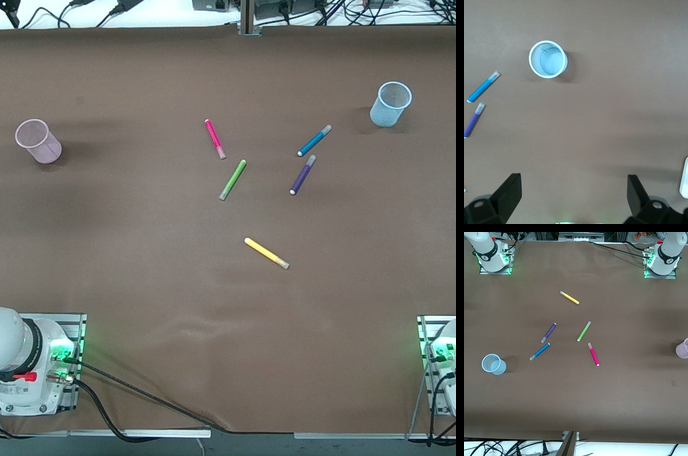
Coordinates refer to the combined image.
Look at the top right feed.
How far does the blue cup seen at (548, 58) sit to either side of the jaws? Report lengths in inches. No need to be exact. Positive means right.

-4

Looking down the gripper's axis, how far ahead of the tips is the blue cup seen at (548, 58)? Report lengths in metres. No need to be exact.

0.39

